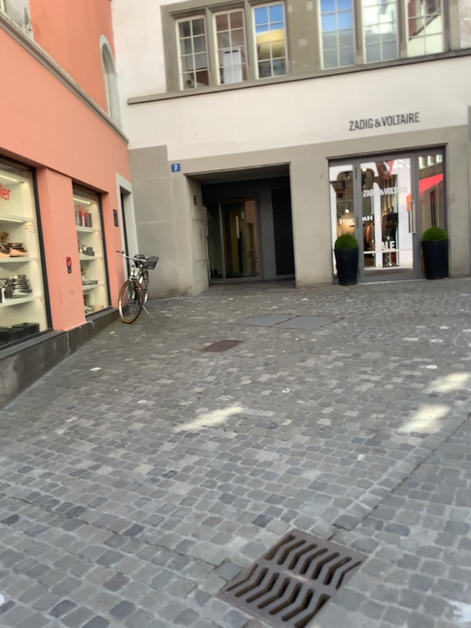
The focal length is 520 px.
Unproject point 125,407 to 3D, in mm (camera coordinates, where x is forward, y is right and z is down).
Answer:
(4250, -909, 776)

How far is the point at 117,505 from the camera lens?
273 centimetres

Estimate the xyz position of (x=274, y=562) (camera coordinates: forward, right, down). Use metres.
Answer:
(2.18, 0.16, 1.05)

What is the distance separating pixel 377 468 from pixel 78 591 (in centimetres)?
161

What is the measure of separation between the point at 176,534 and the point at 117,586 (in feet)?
1.29

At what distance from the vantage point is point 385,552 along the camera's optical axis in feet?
7.06

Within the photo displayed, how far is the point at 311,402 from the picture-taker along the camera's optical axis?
3.93 m

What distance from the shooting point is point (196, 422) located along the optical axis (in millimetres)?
3789

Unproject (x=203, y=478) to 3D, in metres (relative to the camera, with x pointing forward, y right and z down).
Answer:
(2.94, -0.19, 0.94)

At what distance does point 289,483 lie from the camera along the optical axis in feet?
9.14

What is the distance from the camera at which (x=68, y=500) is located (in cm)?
283

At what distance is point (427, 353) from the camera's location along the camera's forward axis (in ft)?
15.9

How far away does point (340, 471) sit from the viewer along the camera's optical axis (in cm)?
285

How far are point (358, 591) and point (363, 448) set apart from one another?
1.20 metres

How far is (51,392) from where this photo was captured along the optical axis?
4.78 meters

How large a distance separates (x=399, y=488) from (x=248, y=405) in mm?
1595

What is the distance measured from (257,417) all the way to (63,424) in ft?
4.92
